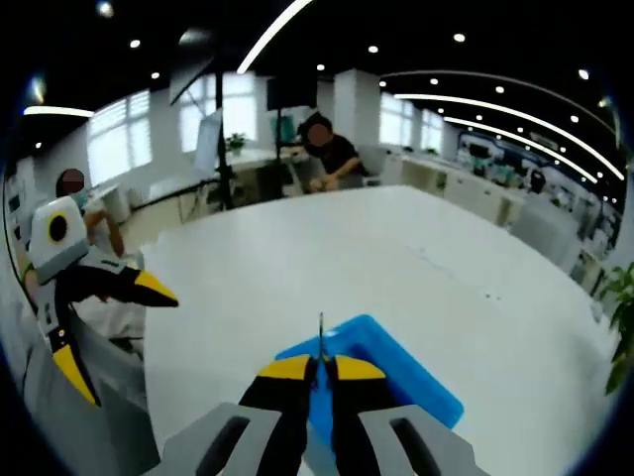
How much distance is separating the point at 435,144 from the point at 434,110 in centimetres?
103.5

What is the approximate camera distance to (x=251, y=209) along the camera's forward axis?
66.8cm

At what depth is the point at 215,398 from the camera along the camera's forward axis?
182 millimetres

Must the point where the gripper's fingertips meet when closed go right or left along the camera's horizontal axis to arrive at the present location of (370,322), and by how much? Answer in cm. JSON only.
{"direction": "right", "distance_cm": 5.6}

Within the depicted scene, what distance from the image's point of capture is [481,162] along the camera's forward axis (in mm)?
3372

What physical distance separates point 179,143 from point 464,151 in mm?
5892

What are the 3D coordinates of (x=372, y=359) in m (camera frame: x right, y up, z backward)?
(0.067, -0.133, -0.236)

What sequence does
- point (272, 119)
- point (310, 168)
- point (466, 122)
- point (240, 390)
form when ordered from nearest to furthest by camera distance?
point (240, 390) < point (272, 119) < point (310, 168) < point (466, 122)

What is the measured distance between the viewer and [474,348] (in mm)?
238

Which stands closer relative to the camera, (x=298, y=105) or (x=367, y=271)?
(x=367, y=271)

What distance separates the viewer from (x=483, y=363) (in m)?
0.21

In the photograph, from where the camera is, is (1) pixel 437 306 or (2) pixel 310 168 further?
(2) pixel 310 168

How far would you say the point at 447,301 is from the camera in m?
0.33

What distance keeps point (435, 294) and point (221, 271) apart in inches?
16.42

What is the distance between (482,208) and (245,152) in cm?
331.5

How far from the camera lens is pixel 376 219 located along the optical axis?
624 mm

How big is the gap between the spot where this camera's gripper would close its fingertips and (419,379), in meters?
0.13

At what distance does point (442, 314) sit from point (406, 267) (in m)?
0.14

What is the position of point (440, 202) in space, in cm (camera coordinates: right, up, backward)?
(57.6, 24.4, -86.4)

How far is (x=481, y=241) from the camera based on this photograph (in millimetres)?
545

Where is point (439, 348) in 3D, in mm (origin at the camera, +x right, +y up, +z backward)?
(175, -138, -248)

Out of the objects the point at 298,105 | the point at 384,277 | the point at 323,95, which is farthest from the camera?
the point at 323,95

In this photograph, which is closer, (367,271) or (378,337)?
(378,337)

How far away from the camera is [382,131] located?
4110 millimetres

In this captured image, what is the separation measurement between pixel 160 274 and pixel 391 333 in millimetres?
466

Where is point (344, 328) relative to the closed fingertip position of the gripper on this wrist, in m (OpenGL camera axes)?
(0.025, -0.025, -0.107)

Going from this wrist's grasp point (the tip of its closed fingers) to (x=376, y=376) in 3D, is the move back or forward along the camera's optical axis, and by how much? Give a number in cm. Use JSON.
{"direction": "back", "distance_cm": 4.9}
